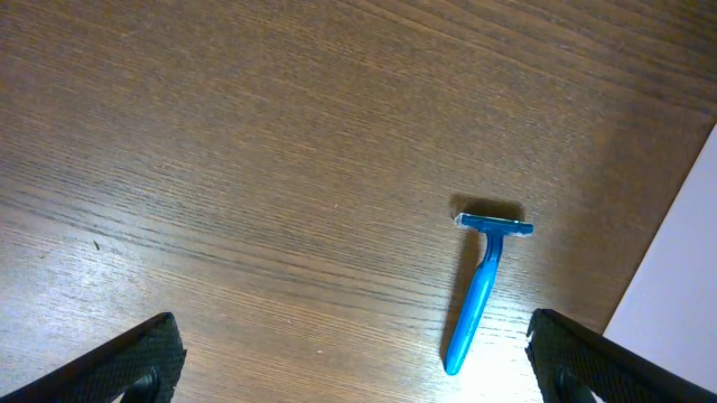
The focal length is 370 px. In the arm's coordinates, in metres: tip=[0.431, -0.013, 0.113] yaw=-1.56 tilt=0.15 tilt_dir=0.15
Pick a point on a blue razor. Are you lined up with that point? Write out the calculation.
Blue razor: pixel (496, 227)
Going straight down, the gripper lands at: (362, 198)
Error right in the image ≈ 0.075 m
Error up in the image ≈ -0.014 m
Image right, in the arm's axes = (cos(yaw), sin(yaw)) = (cos(-1.56), sin(-1.56)) = (0.011, -1.000)
Image up, in the arm's axes = (-sin(yaw), cos(yaw)) = (1.000, 0.011)
Move = error right × image right + error up × image up = 0.075 × (0.011, -1.000) + (-0.014) × (1.000, 0.011) = (-0.013, -0.075) m
Goal = tip + move = (0.431, -0.013) + (-0.013, -0.075) = (0.418, -0.088) m
Length of the move = √((-0.013)² + (-0.075)²) = 0.076 m
Lined up (within 0.02 m)? 0.076 ≥ 0.02, so no
